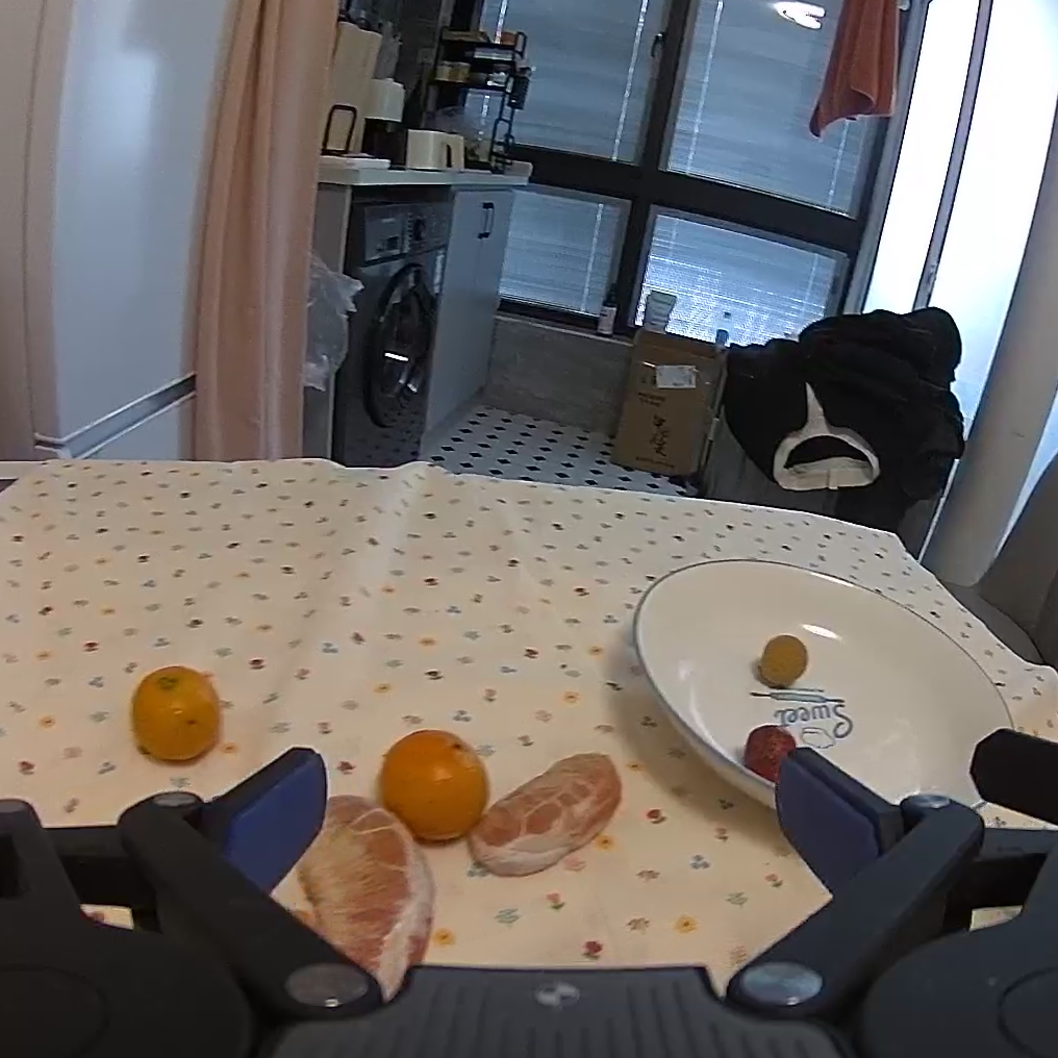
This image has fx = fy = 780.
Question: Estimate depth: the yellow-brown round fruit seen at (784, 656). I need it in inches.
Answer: 15.6

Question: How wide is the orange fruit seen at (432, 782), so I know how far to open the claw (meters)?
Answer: 0.041

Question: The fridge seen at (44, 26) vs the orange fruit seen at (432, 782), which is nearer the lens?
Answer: orange fruit

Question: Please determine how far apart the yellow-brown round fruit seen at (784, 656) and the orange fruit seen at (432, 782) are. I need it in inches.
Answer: 8.3

